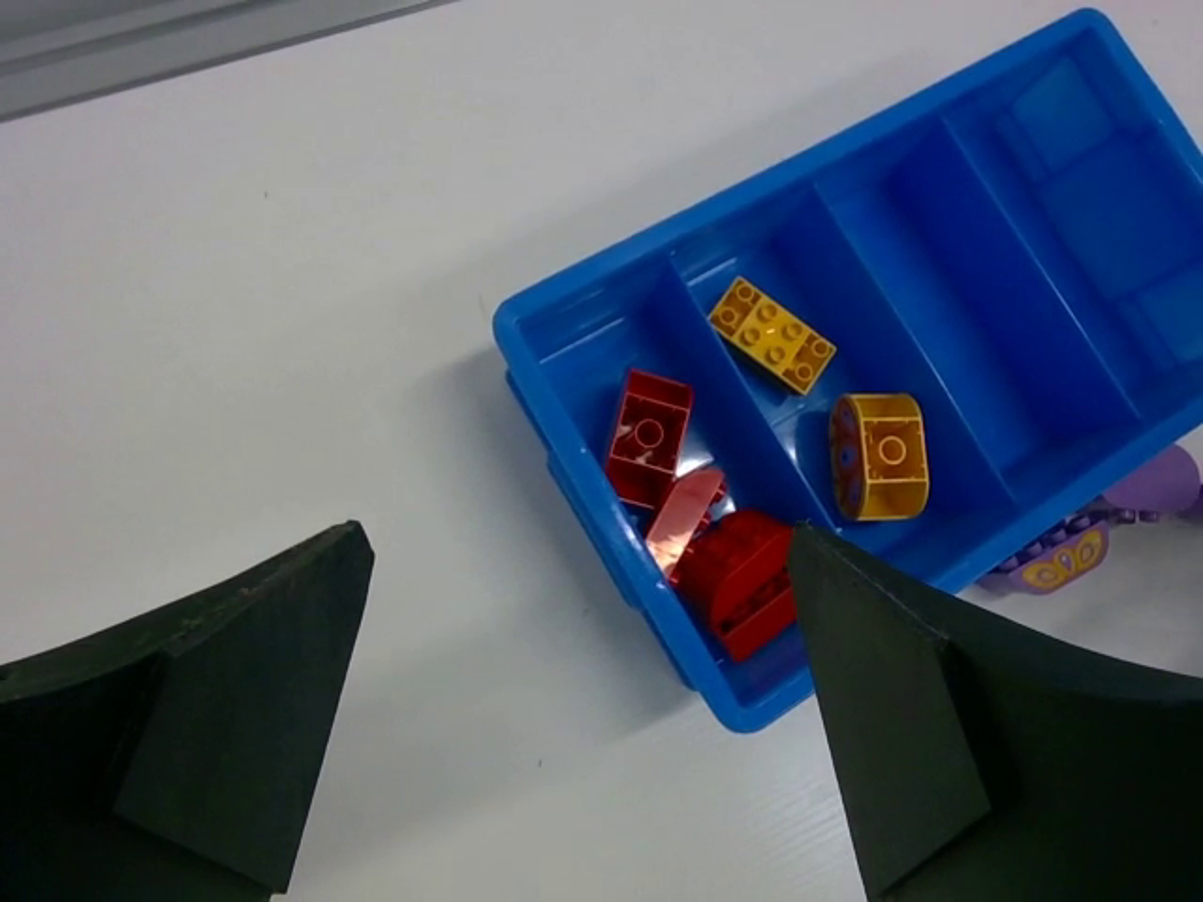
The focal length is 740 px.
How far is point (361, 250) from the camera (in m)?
0.38
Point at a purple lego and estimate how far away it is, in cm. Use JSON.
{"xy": [1062, 557], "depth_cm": 36.9}
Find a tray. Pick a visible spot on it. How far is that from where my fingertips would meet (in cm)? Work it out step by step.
Where the fingertips would meet: pixel (575, 543), depth ≈ 14.9 cm
Tray: pixel (536, 384), depth ≈ 29.0 cm
Forward = object depth − fingertip depth = 29.0 − 14.9 = 14.1 cm
Right of the fingertips ≈ -2.2 cm
Down from the fingertips ≈ -4.5 cm
Distance = √(forward² + right² + down²) = √(14.1² + (-2.2)² + (-4.5)²) = 15.0 cm
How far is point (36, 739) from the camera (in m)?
0.06
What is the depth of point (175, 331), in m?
0.36
